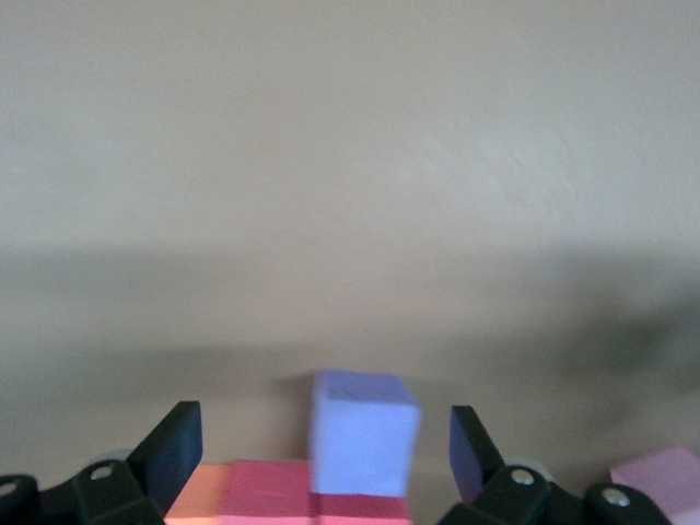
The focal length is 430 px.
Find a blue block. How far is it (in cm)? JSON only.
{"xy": [365, 418], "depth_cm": 25.3}
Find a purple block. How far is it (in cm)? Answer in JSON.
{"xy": [667, 475], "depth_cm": 34.4}
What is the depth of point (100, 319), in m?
0.30
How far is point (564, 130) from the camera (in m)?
0.32
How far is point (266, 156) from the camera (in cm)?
29.6
